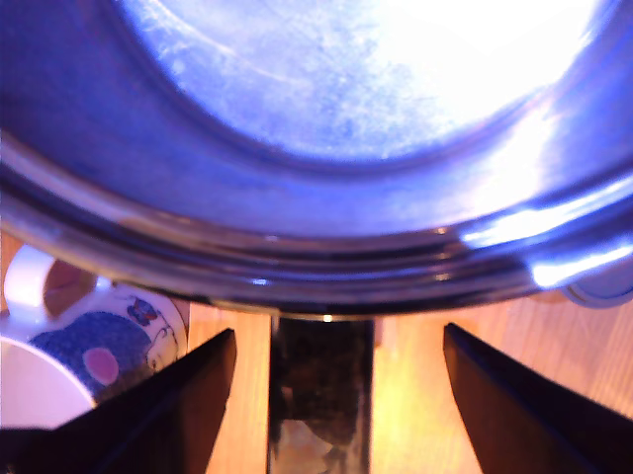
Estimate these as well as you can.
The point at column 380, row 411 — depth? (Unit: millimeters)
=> 233 millimeters
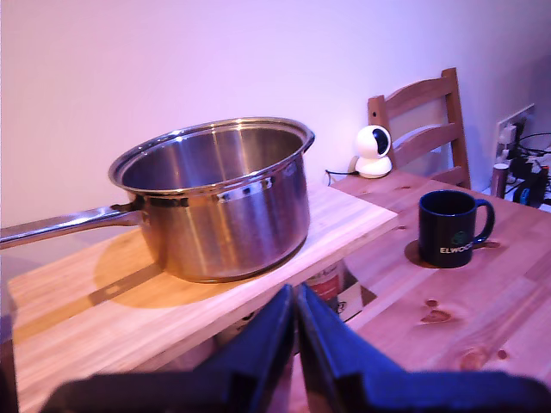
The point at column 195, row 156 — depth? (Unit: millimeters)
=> 554 millimeters
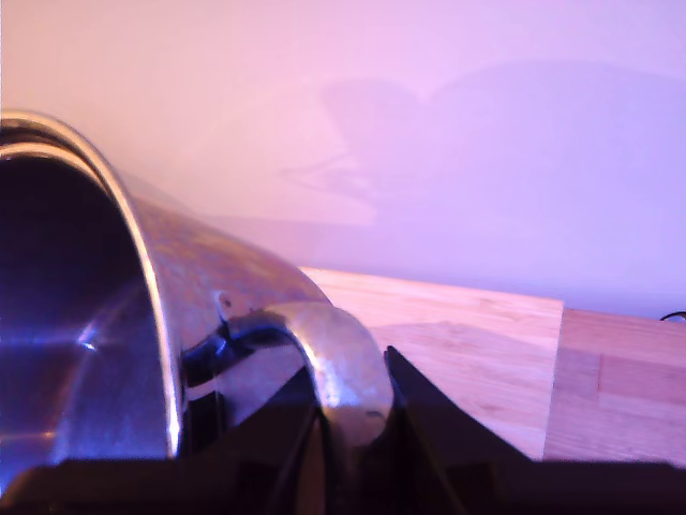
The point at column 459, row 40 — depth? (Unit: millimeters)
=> 316 millimeters
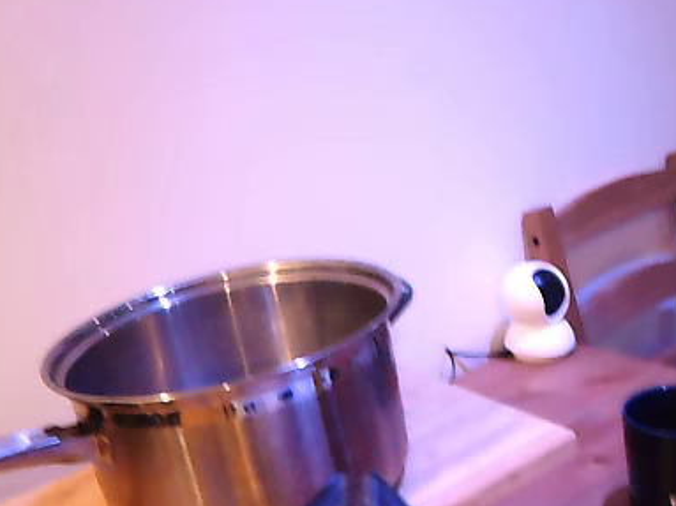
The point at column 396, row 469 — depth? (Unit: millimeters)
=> 515 millimeters
